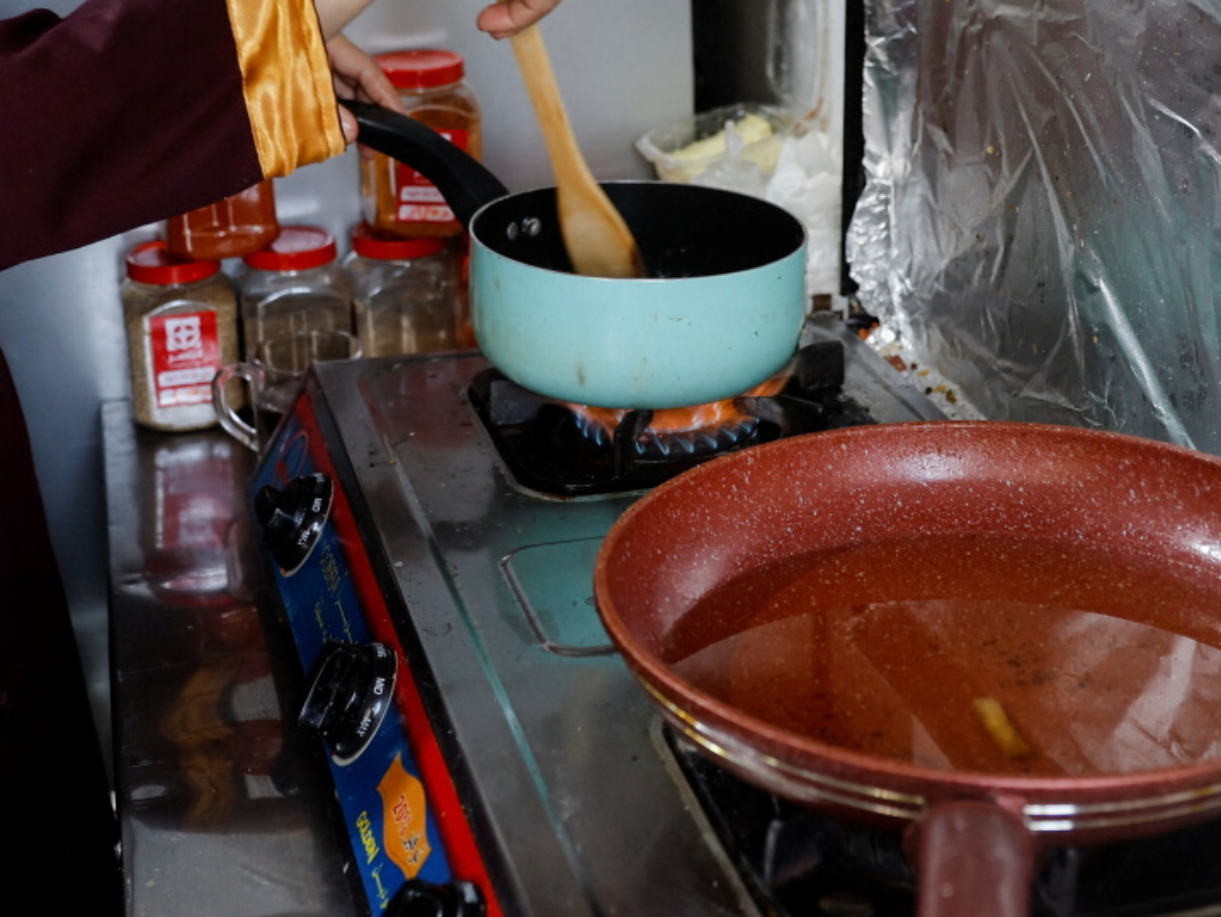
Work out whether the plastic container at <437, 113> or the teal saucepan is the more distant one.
the plastic container
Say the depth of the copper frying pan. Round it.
about 3 feet
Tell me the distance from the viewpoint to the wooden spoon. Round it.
about 5 feet
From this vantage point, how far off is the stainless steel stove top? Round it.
about 3 feet
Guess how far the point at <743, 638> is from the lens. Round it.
about 4 feet
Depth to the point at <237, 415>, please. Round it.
about 6 feet
